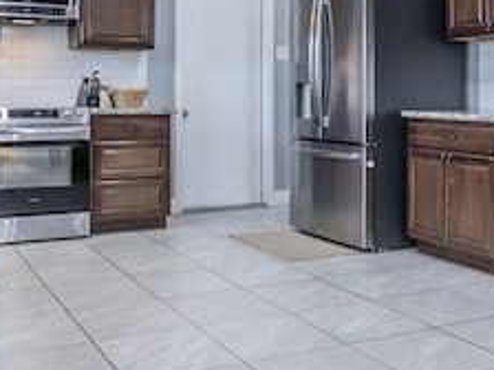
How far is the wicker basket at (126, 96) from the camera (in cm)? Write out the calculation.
Edge pixels: (103, 93), (149, 93)
Actual size ≈ 34.7 cm
Size in pixels = 149 − 103 = 46 px
Focal length ≈ 730 px
Depth = focal length × actual size / size in pixels = 730 × 34.7 / 46 = 550.7 cm
